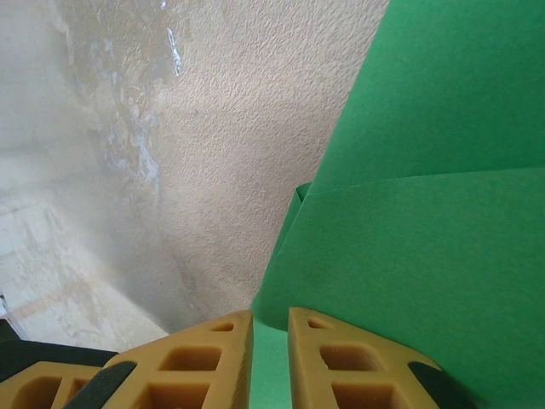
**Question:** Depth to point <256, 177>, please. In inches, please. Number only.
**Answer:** 3.4

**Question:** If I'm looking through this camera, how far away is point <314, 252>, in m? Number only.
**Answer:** 0.079

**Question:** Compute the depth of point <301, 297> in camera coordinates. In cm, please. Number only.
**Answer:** 8.6

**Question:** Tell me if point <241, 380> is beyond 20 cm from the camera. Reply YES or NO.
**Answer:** NO

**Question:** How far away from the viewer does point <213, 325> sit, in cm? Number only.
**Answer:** 8.0

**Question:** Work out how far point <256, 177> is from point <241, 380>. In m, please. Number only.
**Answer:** 0.047

